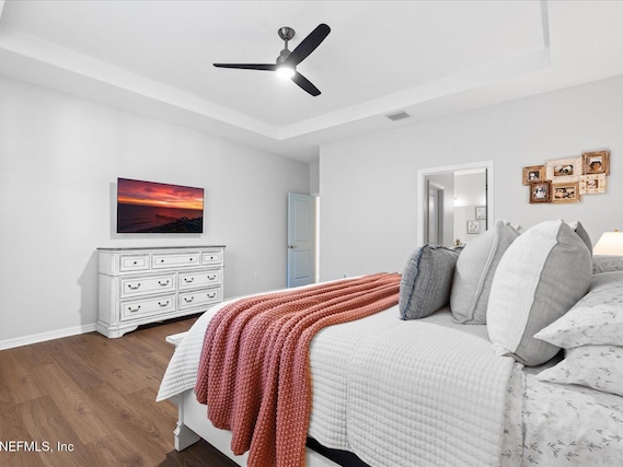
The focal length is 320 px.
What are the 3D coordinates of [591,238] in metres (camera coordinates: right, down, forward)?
(2.79, 0.05, 3.28)

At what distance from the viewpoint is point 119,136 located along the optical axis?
3.88 meters

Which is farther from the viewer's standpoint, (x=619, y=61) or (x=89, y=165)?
(x=89, y=165)

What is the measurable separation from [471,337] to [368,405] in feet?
1.55

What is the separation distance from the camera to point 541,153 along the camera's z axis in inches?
138

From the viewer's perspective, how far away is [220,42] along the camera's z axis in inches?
113

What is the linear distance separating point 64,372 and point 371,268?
367 cm

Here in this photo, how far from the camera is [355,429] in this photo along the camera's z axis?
3.60 ft

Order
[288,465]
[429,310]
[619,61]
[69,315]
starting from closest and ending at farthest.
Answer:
[288,465]
[429,310]
[619,61]
[69,315]

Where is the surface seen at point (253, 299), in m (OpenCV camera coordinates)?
(-0.31, 0.35, 1.72)

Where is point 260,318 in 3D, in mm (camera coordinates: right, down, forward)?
(-227, 374, 1417)

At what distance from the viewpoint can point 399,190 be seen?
4501 millimetres

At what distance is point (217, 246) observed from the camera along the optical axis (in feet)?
14.4

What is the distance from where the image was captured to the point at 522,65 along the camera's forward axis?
310 cm

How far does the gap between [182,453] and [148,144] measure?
368 cm

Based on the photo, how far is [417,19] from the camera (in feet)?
8.50

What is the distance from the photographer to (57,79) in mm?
3136

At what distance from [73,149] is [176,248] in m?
1.53

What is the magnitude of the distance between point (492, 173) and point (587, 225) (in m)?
1.04

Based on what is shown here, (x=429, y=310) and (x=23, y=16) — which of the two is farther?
(x=23, y=16)

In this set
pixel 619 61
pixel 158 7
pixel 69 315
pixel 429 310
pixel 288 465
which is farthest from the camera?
pixel 69 315

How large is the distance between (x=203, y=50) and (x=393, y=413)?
3279mm

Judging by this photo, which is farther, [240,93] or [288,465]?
[240,93]
